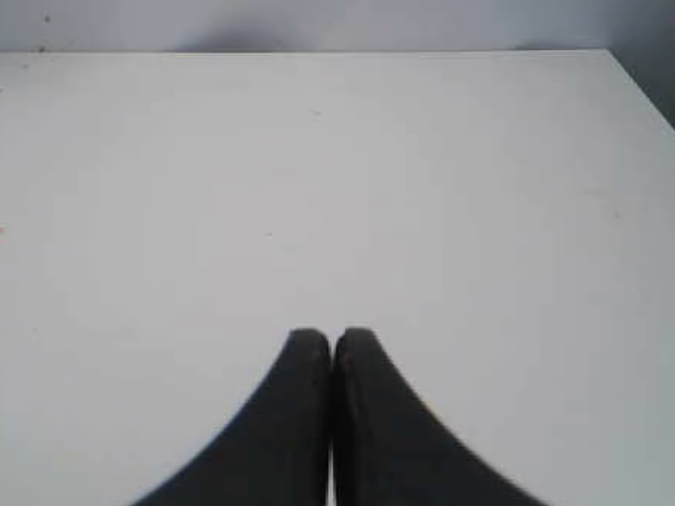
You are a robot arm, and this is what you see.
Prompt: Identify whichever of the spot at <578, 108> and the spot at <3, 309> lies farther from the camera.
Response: The spot at <578, 108>.

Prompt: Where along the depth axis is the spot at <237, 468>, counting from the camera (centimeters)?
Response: Approx. 7.6cm.

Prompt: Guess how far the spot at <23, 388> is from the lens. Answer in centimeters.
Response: Approx. 36.1cm.

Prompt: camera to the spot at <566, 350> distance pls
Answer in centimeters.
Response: Approx. 38.8cm.

